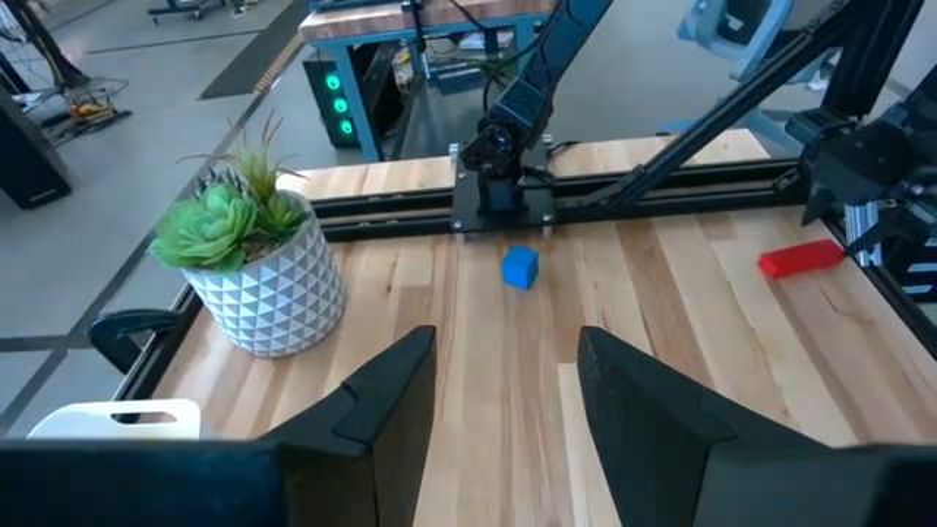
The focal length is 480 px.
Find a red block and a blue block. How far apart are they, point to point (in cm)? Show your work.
Red block: at (817, 255), depth: about 48.6 cm
Blue block: at (519, 265), depth: about 51.0 cm
Offset across the image: about 30.8 cm
Depth offset = 51.0 - 48.6 = 2.4 cm
Total distance = sqrt(offset across the image^2 + depth offset^2) = sqrt(30.8^2 + 2.4^2) = 30.9 cm
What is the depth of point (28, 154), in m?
2.618
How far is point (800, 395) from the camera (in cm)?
39.3
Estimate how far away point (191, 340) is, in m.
0.535
